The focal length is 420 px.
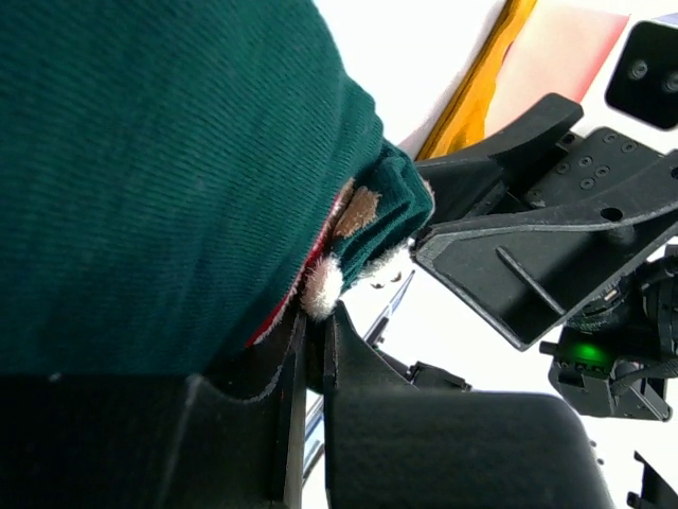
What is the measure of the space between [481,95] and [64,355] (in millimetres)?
306

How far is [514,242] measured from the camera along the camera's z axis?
0.504 ft

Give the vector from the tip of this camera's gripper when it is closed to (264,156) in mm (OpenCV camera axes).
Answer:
(-10, -40, -59)

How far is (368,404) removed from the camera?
3.3cm

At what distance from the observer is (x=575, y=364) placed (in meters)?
0.272

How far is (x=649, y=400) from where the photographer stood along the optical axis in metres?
0.271

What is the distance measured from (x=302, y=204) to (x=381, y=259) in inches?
1.74

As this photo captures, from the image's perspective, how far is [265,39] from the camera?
79 millimetres

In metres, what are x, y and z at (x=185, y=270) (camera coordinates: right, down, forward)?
(-0.031, 0.003, 0.084)

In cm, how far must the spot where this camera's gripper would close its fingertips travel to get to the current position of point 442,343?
74.7

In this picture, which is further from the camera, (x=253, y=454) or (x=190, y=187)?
(x=190, y=187)

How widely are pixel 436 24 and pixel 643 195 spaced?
102 millimetres

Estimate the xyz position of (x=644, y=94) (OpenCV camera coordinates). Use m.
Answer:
(0.150, -0.079, 0.200)

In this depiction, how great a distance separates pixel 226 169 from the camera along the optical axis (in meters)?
0.082

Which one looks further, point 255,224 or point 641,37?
point 641,37

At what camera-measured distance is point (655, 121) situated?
0.653 feet

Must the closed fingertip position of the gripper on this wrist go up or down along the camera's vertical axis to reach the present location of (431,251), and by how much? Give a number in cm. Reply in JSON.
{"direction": "up", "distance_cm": 2.0}

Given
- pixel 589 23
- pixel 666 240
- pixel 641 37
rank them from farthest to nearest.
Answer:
pixel 589 23
pixel 641 37
pixel 666 240

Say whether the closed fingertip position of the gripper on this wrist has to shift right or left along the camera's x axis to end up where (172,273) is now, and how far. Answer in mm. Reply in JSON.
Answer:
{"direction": "left", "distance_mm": 26}

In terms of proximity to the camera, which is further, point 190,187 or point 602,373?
point 602,373

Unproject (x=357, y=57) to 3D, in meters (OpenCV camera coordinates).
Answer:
(0.005, -0.054, 0.111)

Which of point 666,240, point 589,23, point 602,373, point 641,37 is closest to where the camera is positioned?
point 666,240

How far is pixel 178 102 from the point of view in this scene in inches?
2.64

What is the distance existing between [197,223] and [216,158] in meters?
0.013

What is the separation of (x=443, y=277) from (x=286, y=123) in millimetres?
86

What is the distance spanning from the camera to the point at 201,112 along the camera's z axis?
0.236ft

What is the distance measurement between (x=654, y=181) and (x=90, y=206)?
0.611 feet
